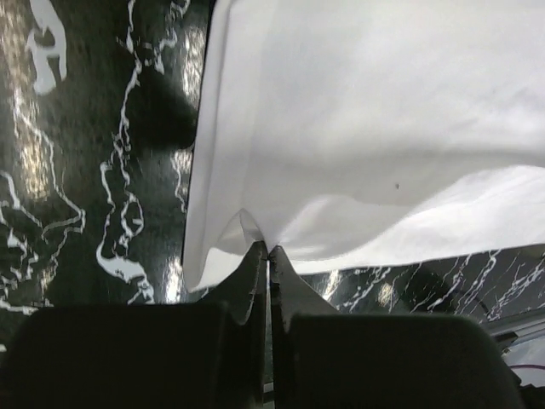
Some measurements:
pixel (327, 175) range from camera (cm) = 21
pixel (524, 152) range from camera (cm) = 27
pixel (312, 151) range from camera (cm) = 20
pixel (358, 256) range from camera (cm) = 27
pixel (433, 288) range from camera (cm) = 37
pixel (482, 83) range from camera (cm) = 22
